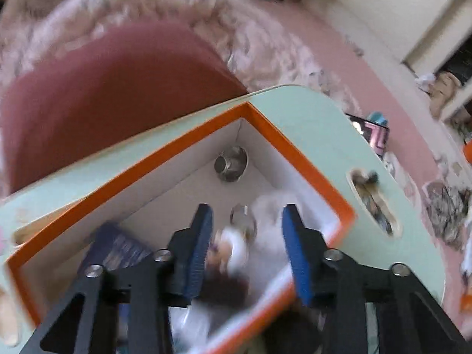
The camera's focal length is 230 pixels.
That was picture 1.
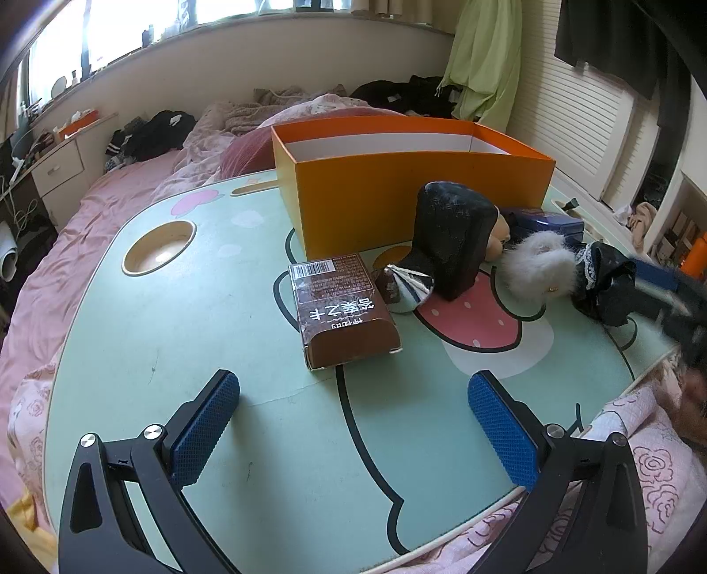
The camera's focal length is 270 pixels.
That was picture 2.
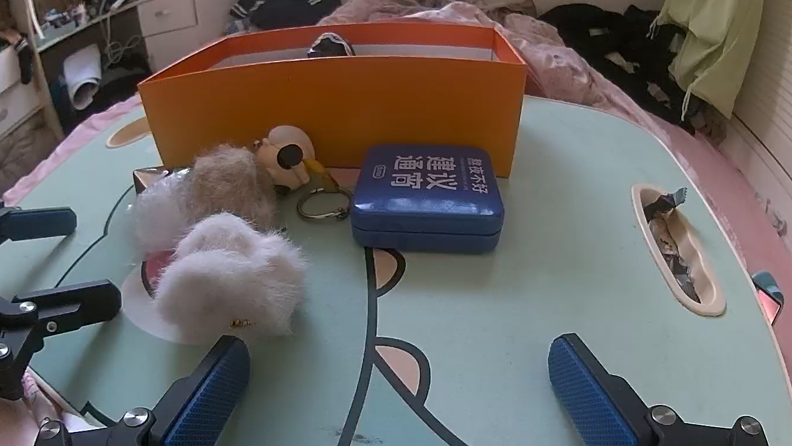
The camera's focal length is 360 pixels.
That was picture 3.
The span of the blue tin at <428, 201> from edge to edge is 64mm.
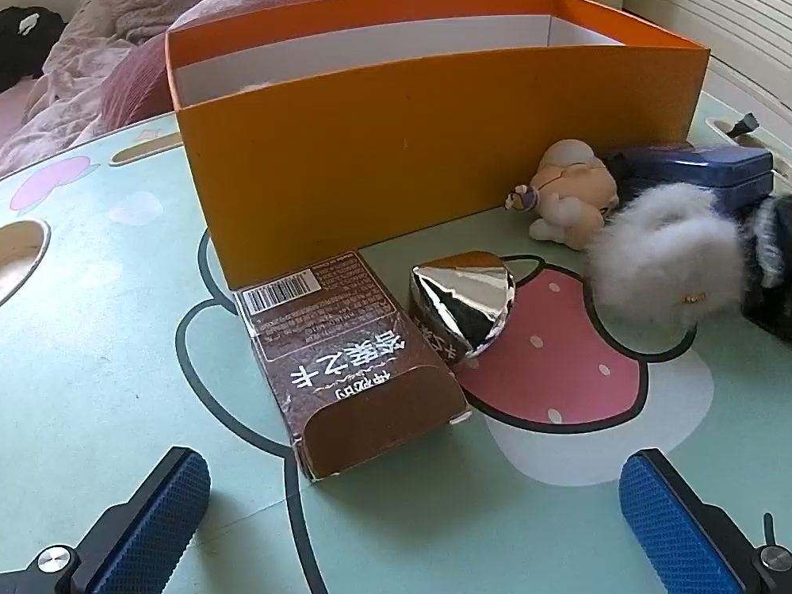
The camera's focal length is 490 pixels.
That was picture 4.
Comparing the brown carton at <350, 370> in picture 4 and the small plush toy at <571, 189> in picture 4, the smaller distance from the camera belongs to the brown carton.
